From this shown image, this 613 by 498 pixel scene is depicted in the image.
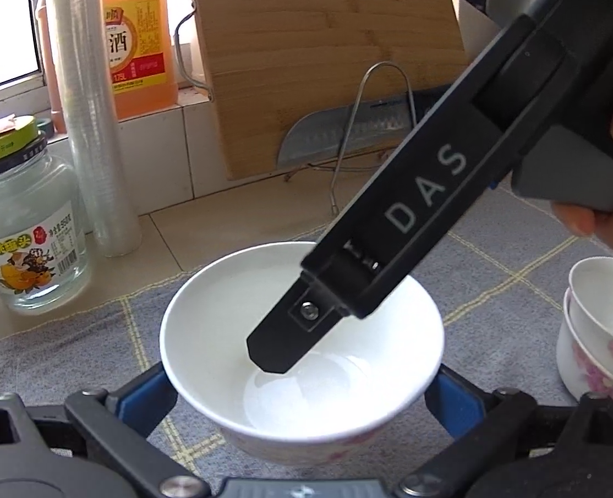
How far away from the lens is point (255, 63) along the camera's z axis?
13.86 inches

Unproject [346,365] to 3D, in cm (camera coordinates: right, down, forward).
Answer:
(1.8, 5.1, 17.5)

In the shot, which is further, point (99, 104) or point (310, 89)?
point (310, 89)

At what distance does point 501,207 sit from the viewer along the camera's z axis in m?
0.439

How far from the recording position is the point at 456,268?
0.343 m

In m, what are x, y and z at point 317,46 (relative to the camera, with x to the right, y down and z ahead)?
(0.012, -0.206, 0.380)

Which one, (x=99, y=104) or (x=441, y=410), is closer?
(x=441, y=410)

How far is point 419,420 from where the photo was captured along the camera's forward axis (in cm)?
22.1

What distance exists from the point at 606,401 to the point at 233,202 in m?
0.409

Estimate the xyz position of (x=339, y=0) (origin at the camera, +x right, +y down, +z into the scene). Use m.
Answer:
(0.036, -0.270, 0.385)

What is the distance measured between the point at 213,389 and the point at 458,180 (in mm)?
120

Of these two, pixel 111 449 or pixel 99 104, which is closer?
pixel 111 449

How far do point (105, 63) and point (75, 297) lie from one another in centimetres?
20.0

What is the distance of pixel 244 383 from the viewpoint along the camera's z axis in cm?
16.7

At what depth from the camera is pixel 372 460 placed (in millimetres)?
198

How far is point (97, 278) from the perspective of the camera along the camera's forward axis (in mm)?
335

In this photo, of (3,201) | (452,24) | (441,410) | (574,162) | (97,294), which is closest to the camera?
(574,162)

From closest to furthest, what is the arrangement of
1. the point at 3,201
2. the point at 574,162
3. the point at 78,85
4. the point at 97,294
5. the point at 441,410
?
the point at 574,162, the point at 441,410, the point at 3,201, the point at 78,85, the point at 97,294

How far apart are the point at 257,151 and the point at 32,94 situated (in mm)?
303

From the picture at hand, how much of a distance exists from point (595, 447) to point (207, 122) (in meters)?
0.434

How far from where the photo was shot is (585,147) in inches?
3.62

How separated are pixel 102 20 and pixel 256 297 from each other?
26.3cm

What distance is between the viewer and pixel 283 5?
35.7 centimetres
